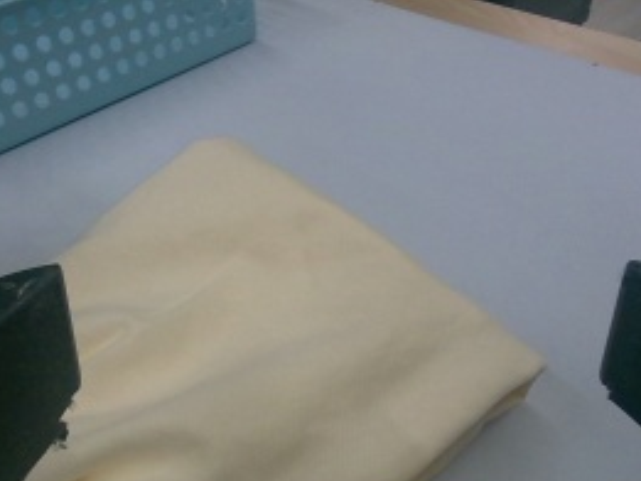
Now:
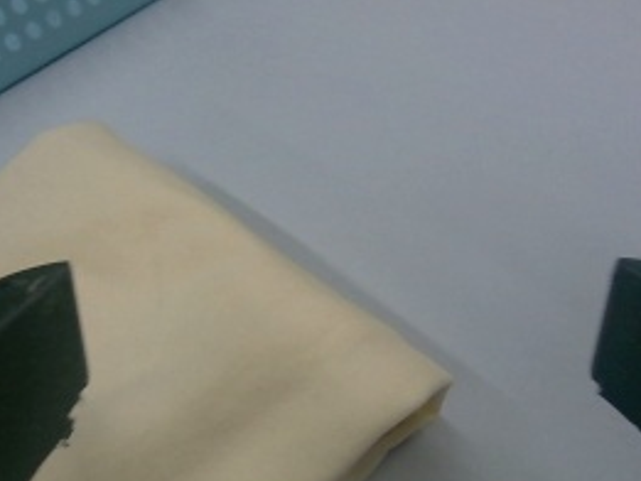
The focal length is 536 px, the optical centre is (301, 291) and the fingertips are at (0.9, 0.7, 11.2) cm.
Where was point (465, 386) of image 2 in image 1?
[546, 379]
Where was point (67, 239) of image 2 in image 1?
[236, 226]
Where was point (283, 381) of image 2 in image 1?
[423, 349]
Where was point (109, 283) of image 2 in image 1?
[267, 265]
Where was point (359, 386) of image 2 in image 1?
[485, 357]
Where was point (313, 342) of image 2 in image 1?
[441, 323]
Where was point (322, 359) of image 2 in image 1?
[454, 335]
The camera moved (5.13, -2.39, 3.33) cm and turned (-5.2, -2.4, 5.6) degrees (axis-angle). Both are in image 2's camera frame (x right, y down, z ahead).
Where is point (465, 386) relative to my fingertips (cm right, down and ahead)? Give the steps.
Match in image 1: (546, 379)
Lens distortion: small
Without the rotation = (546, 379) rotated by (5.2, 2.4, -5.6) degrees = (577, 305)
Disparity in x = 577 - 465 = 112 px
Pixels from centre = 577 - 301 = 276 px
Depth = (focal length * move right - pixels from centre * move ahead) / disparity = (536 * 5.13 - 276 * 3.33) / 112 = (2749.68 - 919.08) / 112 = 1830.6 / 112 = 16.3 cm
Right of the camera = (x - centre x) * depth / focal length = (465 - 301) * 16.3 / 536 = 5.0 cm
Down from the camera = (y - centre y) * depth / focal length = (386 - 291) * 16.3 / 536 = 2.9 cm
Offset = (right, down, depth) - fingertips = (5.0, 2.9, 16.3) - (0.9, 0.7, 11.2) = (4.1, 2.2, 5.1) cm
Between the fingers? no
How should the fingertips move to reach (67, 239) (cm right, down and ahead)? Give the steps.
Match in image 1: (236, 226)
Lens distortion: small
Without the rotation = (236, 226) rotated by (5.2, 2.4, -5.6) degrees = (249, 182)
Disparity in x = 249 - 67 = 182 px
Pixels from centre = 249 - 301 = -52 px
Depth = (focal length * move right - pixels from centre * move ahead) / disparity = (536 * 5.13 - (-52) * 3.33) / 182 = (2749.68 - (-173.16)) / 182 = 2922.84 / 182 = 16.1 cm
Right of the camera = (x - centre x) * depth / focal length = (67 - 301) * 16.1 / 536 = -7.0 cm
Down from the camera = (y - centre y) * depth / focal length = (239 - 291) * 16.1 / 536 = -1.6 cm
Offset = (right, down, depth) - fingertips = (-7.0, -1.6, 16.1) - (0.9, 0.7, 11.2) = (-7.9, -2.3, 4.9) cm
Between the fingers? no
